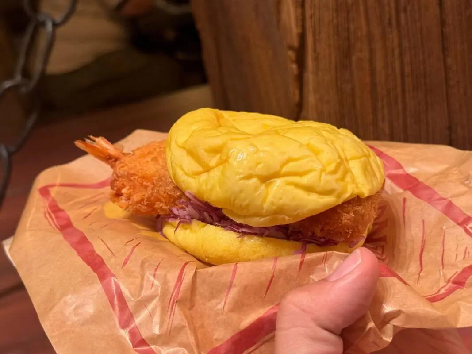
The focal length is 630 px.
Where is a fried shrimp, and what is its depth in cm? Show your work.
Position in the image: (162, 193)
Endpoints: (75, 143), (367, 226)
Span in the image = √((367 − 75)² + (226 − 143)²) = 304 px
Real span ≈ 13.9 cm
Distance from the camera = focal length × real span / span in the image = 630 × 13.9 / 304 = 28.8 cm
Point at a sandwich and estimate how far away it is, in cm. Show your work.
Position in the image: (249, 186)
Endpoints: (77, 146), (379, 195)
Span in the image = √((379 − 77)² + (195 − 146)²) = 306 px
Real span ≈ 12.8 cm
Distance from the camera = focal length × real span / span in the image = 630 × 12.8 / 306 = 26.4 cm
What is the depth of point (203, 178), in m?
0.260
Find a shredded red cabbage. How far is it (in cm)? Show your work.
Position in the image: (229, 224)
Endpoints: (160, 216), (354, 245)
Span in the image = √((354 − 160)² + (245 − 216)²) = 196 px
Real span ≈ 8.5 cm
Distance from the camera = focal length × real span / span in the image = 630 × 8.5 / 196 = 27.3 cm
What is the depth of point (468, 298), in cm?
24.6
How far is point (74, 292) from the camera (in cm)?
26.5
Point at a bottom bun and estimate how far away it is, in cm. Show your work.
Position in the image: (236, 245)
Endpoints: (166, 237), (360, 245)
Span in the image = √((360 − 166)² + (245 − 237)²) = 194 px
Real span ≈ 8.2 cm
Distance from the camera = focal length × real span / span in the image = 630 × 8.2 / 194 = 26.6 cm
